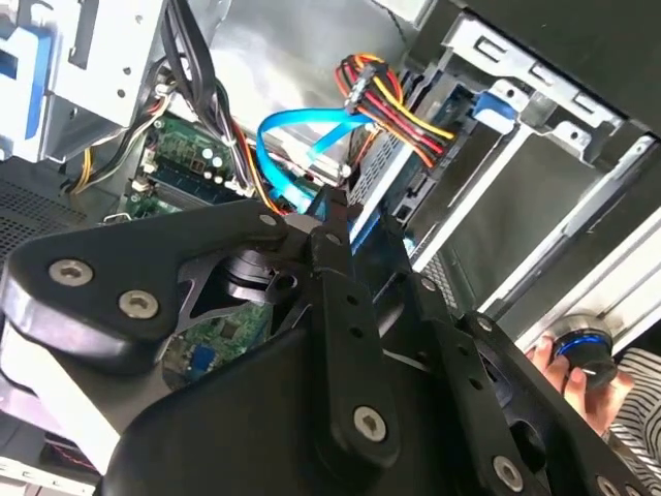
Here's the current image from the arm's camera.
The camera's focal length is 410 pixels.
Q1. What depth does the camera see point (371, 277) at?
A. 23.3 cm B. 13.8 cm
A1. B

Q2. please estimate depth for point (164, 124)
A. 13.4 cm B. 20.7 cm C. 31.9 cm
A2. C

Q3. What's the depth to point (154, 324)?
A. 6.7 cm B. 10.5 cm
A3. A

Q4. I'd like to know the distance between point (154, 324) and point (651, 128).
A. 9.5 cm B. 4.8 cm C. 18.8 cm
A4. C

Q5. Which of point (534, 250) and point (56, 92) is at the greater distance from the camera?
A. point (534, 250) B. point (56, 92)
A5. A

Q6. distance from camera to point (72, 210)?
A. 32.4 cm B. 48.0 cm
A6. A

